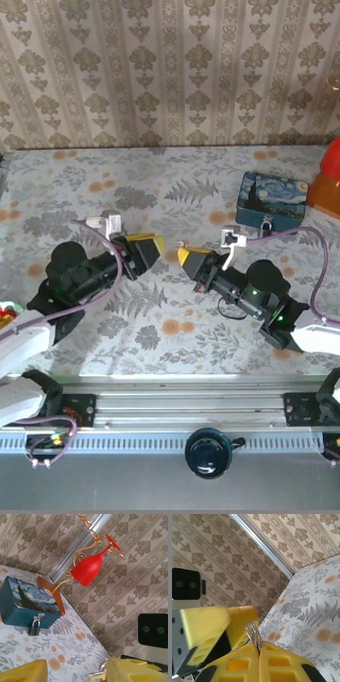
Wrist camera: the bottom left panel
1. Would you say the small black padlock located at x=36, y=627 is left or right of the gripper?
I'd say left.
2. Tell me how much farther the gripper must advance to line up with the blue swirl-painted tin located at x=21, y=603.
0.300 meters from the fingertips.
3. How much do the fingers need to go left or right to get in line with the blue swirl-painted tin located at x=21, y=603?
0.141 meters to the left.
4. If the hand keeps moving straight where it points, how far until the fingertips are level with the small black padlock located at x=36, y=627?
Around 0.316 meters forward.
